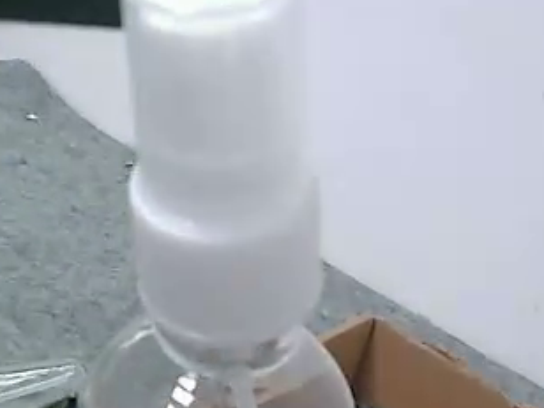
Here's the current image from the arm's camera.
Out of the spot at (507, 255) and the spot at (4, 151), closest to the camera is the spot at (507, 255).
In camera coordinates, the spot at (262, 389) has a depth of 0.115 meters.
The direct distance between the spot at (445, 184) and the spot at (472, 340) works out to 0.103 meters.
In the real scene, the spot at (4, 151) and the spot at (262, 389) are separated by 0.523 meters, point to point.
